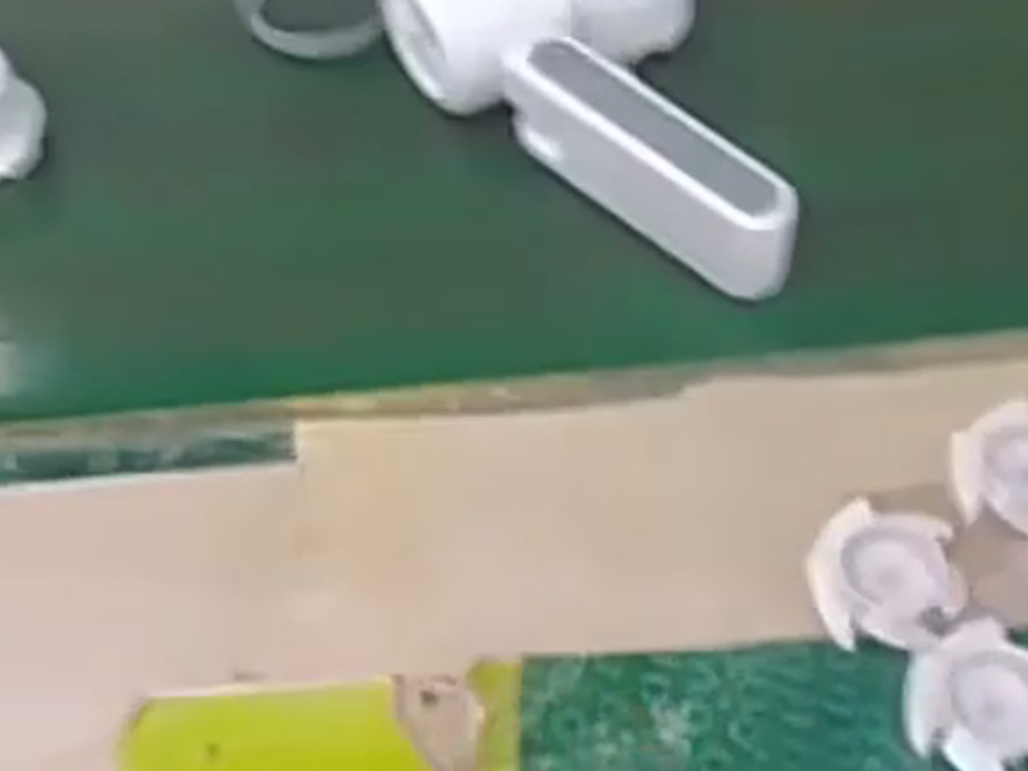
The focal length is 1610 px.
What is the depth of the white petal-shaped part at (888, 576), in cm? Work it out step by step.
Edge pixels: (806, 575), (964, 576)
Physical span ≈ 4.1 cm
Span in the image = sqrt((964 - 806)^2 + (576 - 575)^2) = 158 px
Distance = focal length * physical span / span in the image = 1610 * 4.1 / 158 = 41.8 cm
